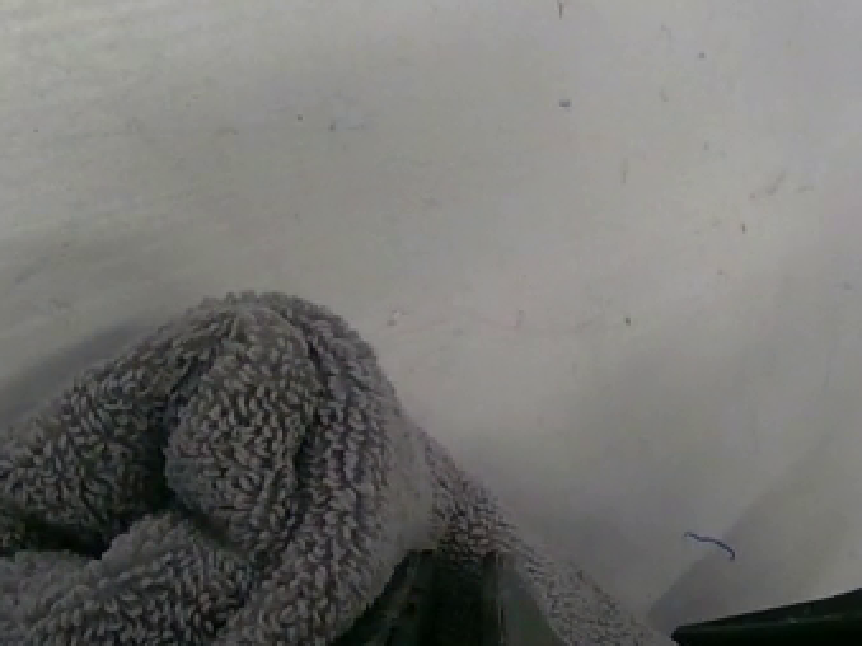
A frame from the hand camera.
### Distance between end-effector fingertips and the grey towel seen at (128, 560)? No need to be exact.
Roughly 0.05 meters.

